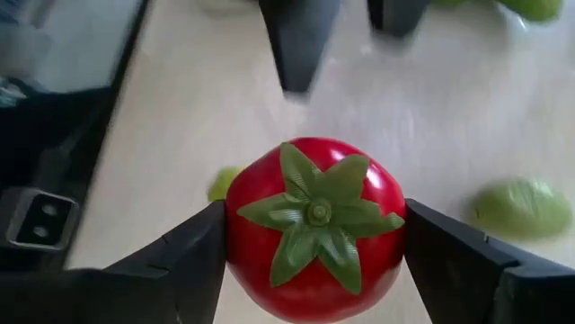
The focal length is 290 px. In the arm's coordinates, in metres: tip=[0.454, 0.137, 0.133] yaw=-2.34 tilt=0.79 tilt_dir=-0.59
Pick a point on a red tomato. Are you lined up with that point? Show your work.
Red tomato: pixel (310, 229)
Spot straight below the gripper: (320, 212)
Gap right in the image: about -0.002 m
Gap up in the image: about -0.010 m
Image right, in the arm's axes = (cos(yaw), sin(yaw)) = (cos(-2.34), sin(-2.34)) = (-0.696, -0.718)
Image up, in the arm's axes = (-sin(yaw), cos(yaw)) = (0.718, -0.696)
Move = gap right * image right + gap up * image up = -0.002 * (-0.696, -0.718) + (-0.010) * (0.718, -0.696) = (-0.006, 0.008) m
Target = tip + move = (0.454, 0.137) + (-0.006, 0.008) = (0.448, 0.145) m
Length of the move = sqrt((-0.006)^2 + 0.008^2) = 0.010 m
Lined up (within 0.02 m)? 0.010 < 0.02, so yes
